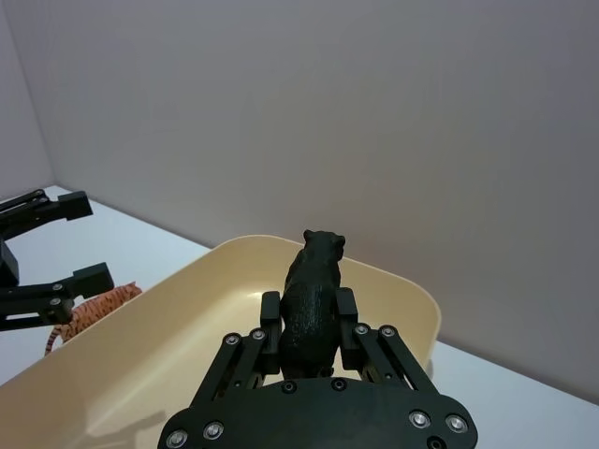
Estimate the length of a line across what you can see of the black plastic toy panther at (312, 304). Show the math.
Real span ≈ 2.4 cm
Endpoints: (281, 303), (336, 306)
Apparent span = √((336 − 281)² + (306 − 303)²) = 55 px
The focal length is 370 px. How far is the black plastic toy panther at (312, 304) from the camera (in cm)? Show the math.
Depth = focal length × real span ÷ apparent span = 370 × 2.4 ÷ 55 = 16.1 cm
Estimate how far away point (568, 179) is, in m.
0.274
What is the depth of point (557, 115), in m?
0.260
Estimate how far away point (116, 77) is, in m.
0.500
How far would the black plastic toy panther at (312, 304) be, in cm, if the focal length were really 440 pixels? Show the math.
Depth = focal length × real span ÷ apparent span = 440 × 2.4 ÷ 55 = 19.2 cm
